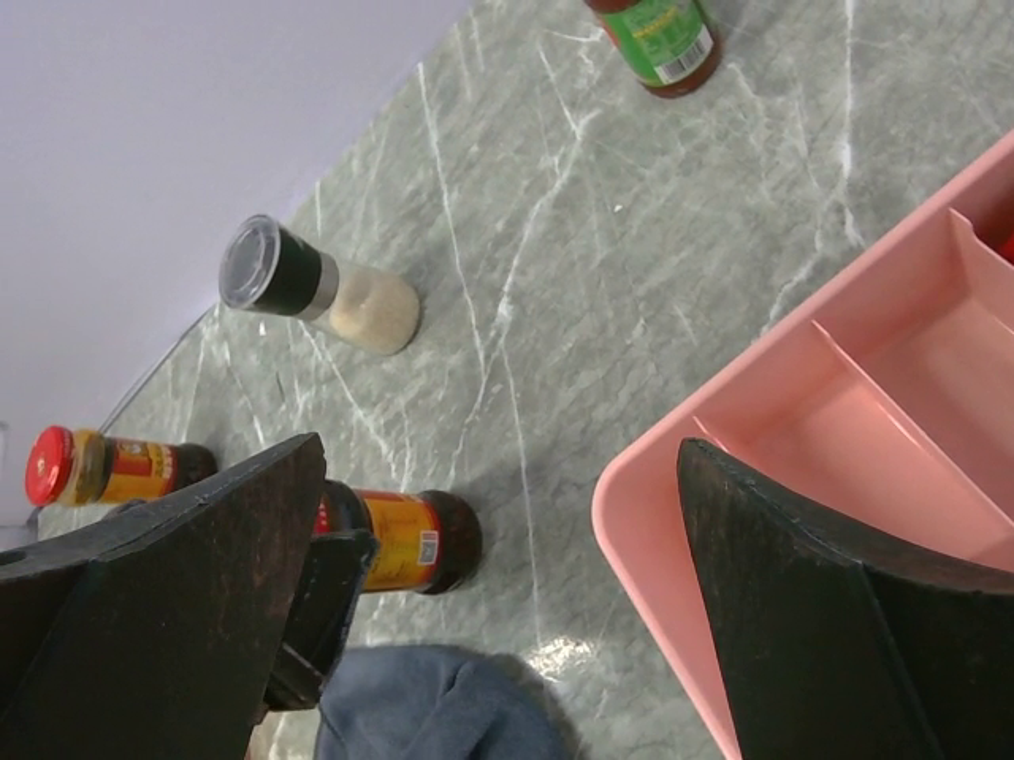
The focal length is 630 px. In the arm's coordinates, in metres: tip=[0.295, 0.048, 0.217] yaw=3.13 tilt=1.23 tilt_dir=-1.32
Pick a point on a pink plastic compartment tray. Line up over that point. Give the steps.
Pink plastic compartment tray: pixel (853, 396)
Going straight down, the gripper lands at: (758, 504)
Gap right in the image ≈ 0.049 m
Gap up in the image ≈ 0.048 m
Image right, in the arm's axes = (cos(yaw), sin(yaw)) = (cos(3.13), sin(3.13)) = (-1.000, 0.012)
Image up, in the arm's axes = (-sin(yaw), cos(yaw)) = (-0.012, -1.000)
Move = gap right × image right + gap up × image up = 0.049 × (-1.000, 0.012) + 0.048 × (-0.012, -1.000) = (-0.050, -0.047) m
Target = tip + move = (0.295, 0.048) + (-0.050, -0.047) = (0.245, 0.001) m
Distance to move = √((-0.050)² + (-0.047)²) = 0.069 m
Lined up before moving (within 0.02 m)? 0.069 ≥ 0.02, so no
